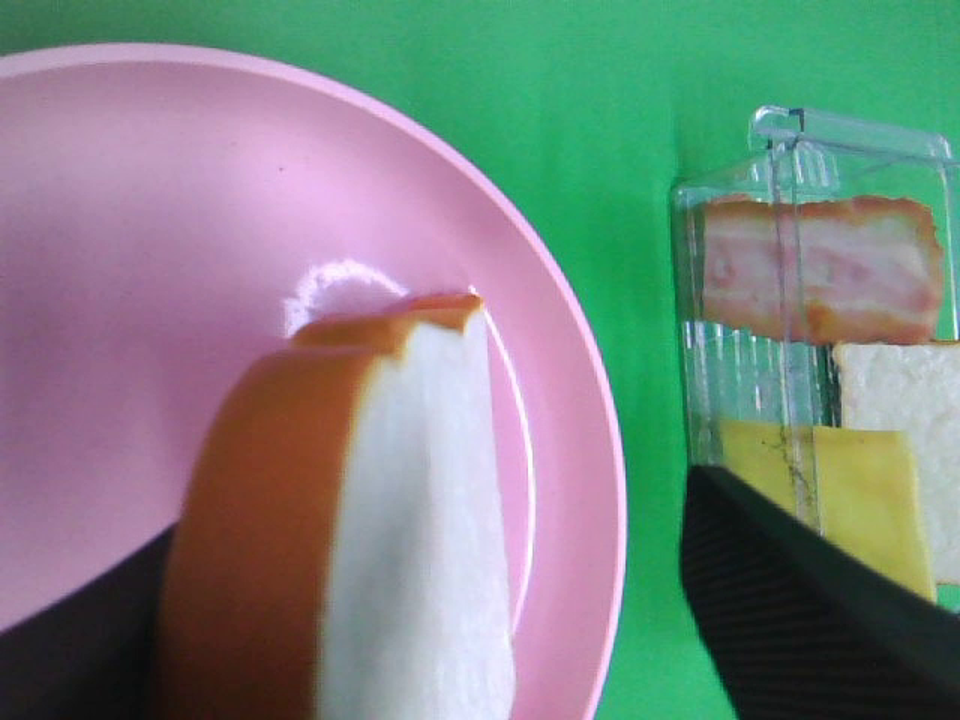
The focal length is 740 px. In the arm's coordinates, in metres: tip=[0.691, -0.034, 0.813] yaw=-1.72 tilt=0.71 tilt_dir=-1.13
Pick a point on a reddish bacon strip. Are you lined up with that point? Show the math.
Reddish bacon strip: at (872, 255)
Spot straight below the gripper: (288, 455)
Error right in the image ≈ 0.146 m
Error up in the image ≈ 0.054 m
Image right, in the arm's axes = (cos(yaw), sin(yaw)) = (cos(-1.72), sin(-1.72)) = (-0.149, -0.989)
Image up, in the arm's axes = (-sin(yaw), cos(yaw)) = (0.989, -0.149)
Move = error right × image right + error up × image up = 0.146 × (-0.149, -0.989) + 0.054 × (0.989, -0.149) = (0.032, -0.152) m
New position = tip + move = (0.691, -0.034) + (0.032, -0.152) = (0.723, -0.186) m
Length of the move = √(0.032² + (-0.152)²) = 0.155 m
Lined up (within 0.02 m)? 0.155 ≥ 0.02, so no
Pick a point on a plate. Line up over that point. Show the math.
Plate: at (201, 198)
Spot straight below the gripper: (288, 455)
Error right in the image ≈ -0.022 m
Error up in the image ≈ 0.059 m
Image right, in the arm's axes = (cos(yaw), sin(yaw)) = (cos(-1.72), sin(-1.72)) = (-0.149, -0.989)
Image up, in the arm's axes = (-sin(yaw), cos(yaw)) = (0.989, -0.149)
Move = error right × image right + error up × image up = -0.022 × (-0.149, -0.989) + 0.059 × (0.989, -0.149) = (0.062, 0.013) m
New position = tip + move = (0.691, -0.034) + (0.062, 0.013) = (0.753, -0.021) m
Length of the move = √(0.062² + 0.013²) = 0.063 m
Lined up to begin with (within 0.02 m)? 0.063 ≥ 0.02, so no
